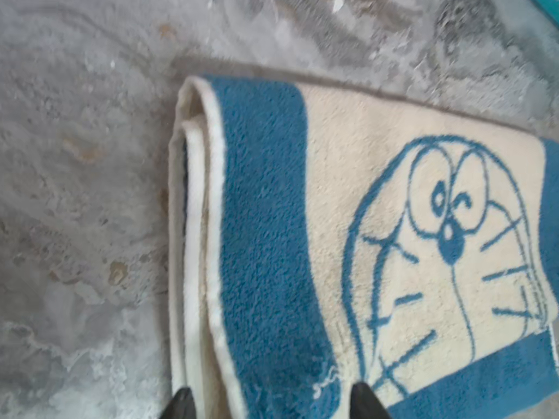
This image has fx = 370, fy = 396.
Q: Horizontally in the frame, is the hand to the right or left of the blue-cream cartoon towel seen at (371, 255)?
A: left
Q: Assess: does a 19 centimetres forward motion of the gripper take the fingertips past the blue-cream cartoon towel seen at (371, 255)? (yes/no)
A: yes
